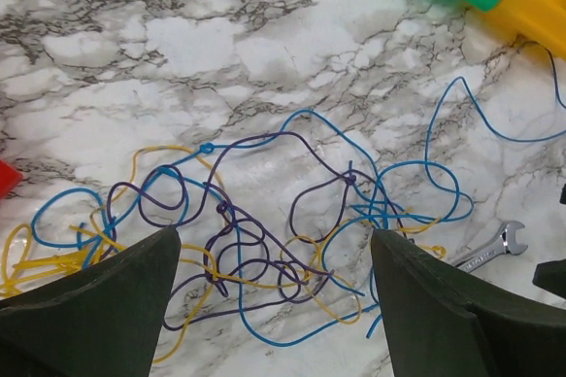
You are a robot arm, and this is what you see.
Q: Ignoring left-right and up-down, how far ahead of the fingers along the gripper's pointing direction is the yellow bin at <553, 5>? In m, please. Reply in plain English.
A: 0.230 m more.
Q: Ignoring left-right and up-down, how far ahead of the fingers along the gripper's pointing direction is the wrench at <503, 243>? In m, please. Reply in plain English.
A: 0.087 m more.
Q: Is the yellow bin leftward or rightward of the gripper? Reply in plain English.
A: Right, no doubt.
Q: left or right of the jaws: the wrench at <503, 243>
Reply in plain English.
A: Right!
